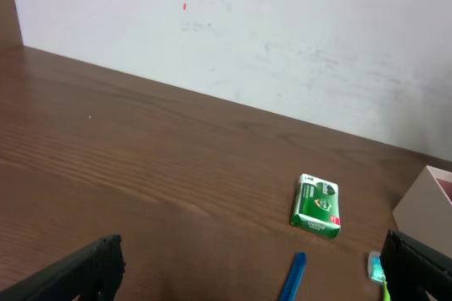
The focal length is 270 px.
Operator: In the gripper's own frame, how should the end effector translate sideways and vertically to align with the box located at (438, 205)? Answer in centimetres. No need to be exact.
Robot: 22 centimetres to the right, 12 centimetres down
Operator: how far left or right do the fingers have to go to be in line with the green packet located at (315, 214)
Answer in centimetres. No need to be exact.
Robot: 8 centimetres to the right
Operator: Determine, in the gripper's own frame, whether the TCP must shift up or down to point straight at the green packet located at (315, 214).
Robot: down
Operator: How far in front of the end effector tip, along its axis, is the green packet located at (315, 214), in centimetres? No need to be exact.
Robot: 19 centimetres
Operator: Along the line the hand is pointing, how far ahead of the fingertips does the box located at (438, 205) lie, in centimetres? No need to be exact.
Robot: 18 centimetres
